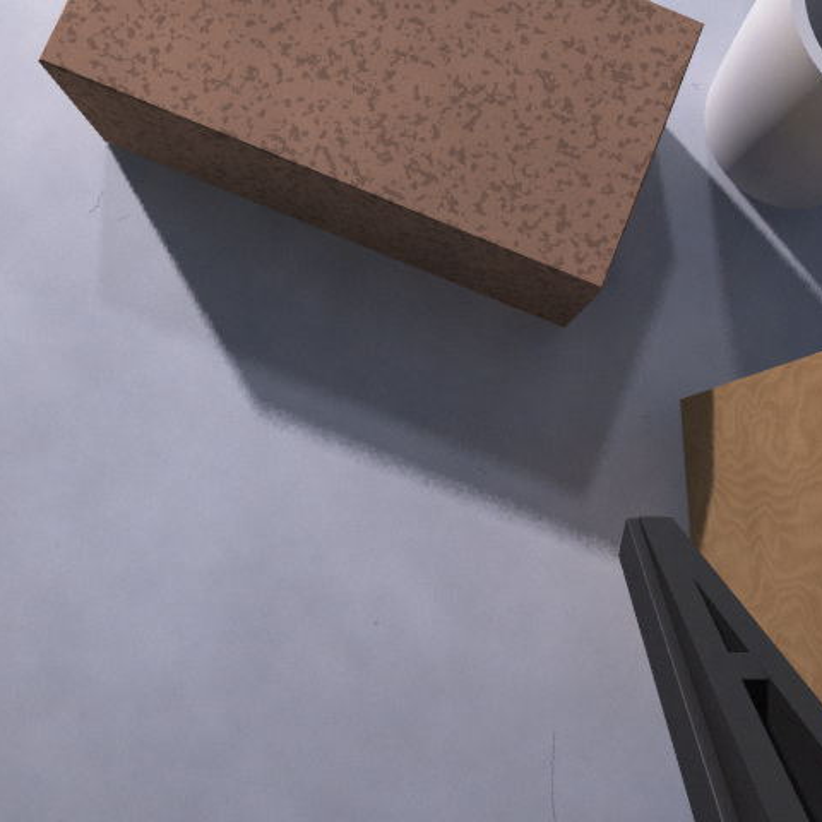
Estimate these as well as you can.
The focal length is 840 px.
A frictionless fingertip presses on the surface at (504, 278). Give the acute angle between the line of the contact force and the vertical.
about 90°
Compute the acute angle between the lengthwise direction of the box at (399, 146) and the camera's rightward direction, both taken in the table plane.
about 22°
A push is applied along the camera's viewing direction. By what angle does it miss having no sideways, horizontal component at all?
about 6°
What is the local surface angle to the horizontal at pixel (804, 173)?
about 85°
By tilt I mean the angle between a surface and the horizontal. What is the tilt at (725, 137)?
about 84°
